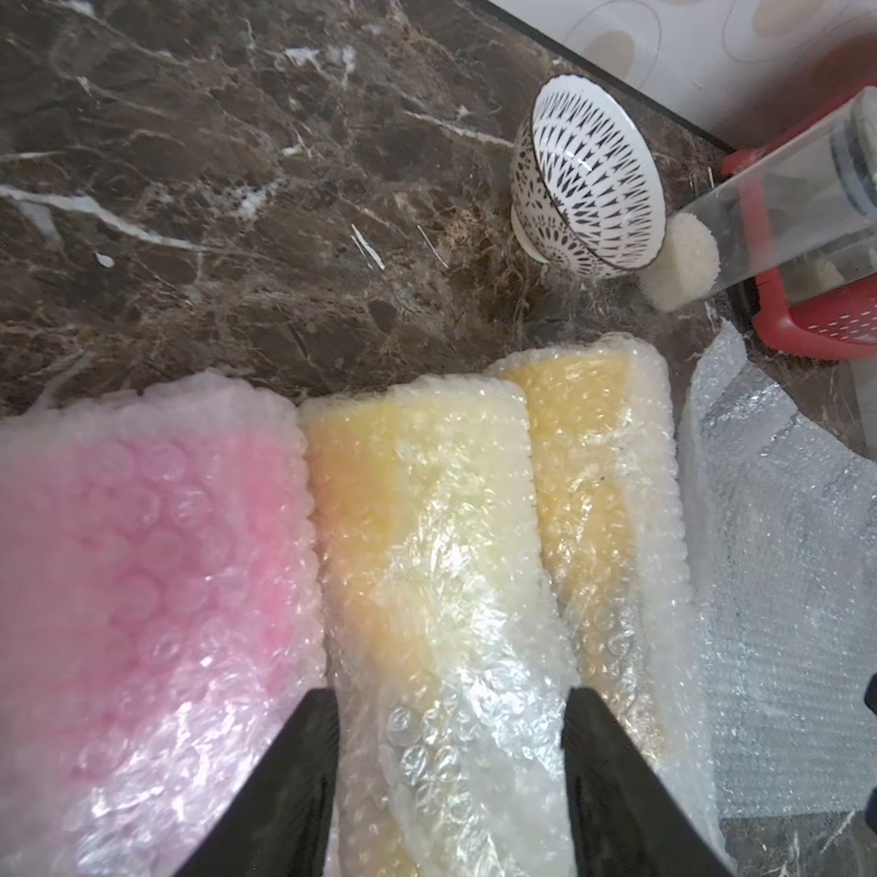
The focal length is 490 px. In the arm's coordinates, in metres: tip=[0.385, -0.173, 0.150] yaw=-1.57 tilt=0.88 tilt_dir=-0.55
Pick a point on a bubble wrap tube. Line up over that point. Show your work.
Bubble wrap tube: at (599, 388)
Where the gripper would land: (332, 661)
Offset right in the image ≈ 0.109 m
Offset up in the image ≈ 0.097 m
Image right, in the arm's axes = (cos(yaw), sin(yaw)) = (cos(-1.57), sin(-1.57)) = (0.001, -1.000)
Image up, in the arm's axes = (-sin(yaw), cos(yaw)) = (1.000, 0.001)
Move = offset right * image right + offset up * image up = 0.109 * (0.001, -1.000) + 0.097 * (1.000, 0.001) = (0.097, -0.109) m
New position = tip + move = (0.385, -0.173) + (0.097, -0.109) = (0.482, -0.282) m
Length of the move = sqrt(0.097^2 + (-0.109)^2) = 0.146 m
Lined up before the move (within 0.02 m)? 0.146 >= 0.02, so no
